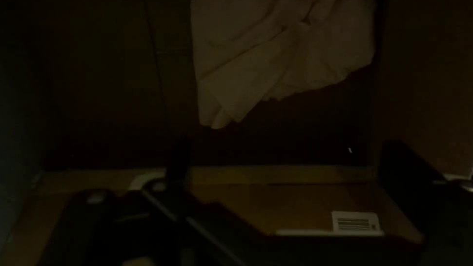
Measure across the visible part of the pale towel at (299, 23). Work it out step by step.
True size ≈ 21.7 cm
Edge pixels: (192, 30), (374, 19)
Size in pixels = √((374 − 192)² + (30 − 19)²) = 182 px
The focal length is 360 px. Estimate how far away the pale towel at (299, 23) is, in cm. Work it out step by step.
Distance from the camera = focal length × true size / size in pixels = 360 × 21.7 / 182 = 42.9 cm
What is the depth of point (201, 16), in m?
0.435
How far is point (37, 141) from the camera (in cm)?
50.0
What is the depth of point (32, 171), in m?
0.491
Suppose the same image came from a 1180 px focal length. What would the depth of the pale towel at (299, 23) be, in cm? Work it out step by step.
Distance from the camera = focal length × true size / size in pixels = 1180 × 21.7 / 182 = 140.7 cm
